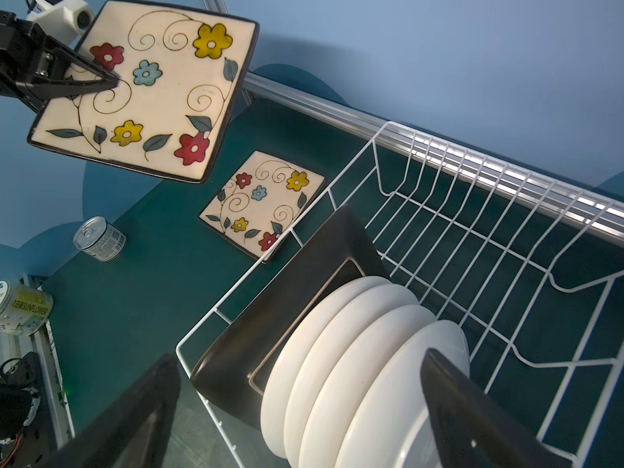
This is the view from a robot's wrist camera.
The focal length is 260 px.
With the gripper at the image centre, which of its sides is more likely to bump the inner square plate at x=150, y=125, left or right? left
Is the part of the inner square plate at x=150, y=125 lost if only the left half of the frame is kept? no
